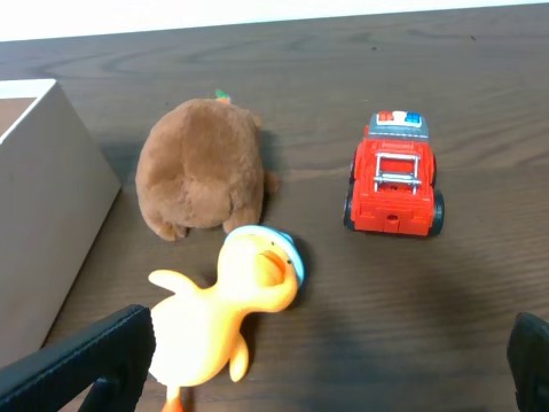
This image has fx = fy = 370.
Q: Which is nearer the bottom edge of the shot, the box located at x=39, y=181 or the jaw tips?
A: the jaw tips
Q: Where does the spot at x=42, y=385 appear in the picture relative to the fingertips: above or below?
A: below
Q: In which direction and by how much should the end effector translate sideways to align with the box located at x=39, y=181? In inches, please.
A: 7.0 left
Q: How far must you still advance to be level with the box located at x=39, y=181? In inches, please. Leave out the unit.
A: 5.5
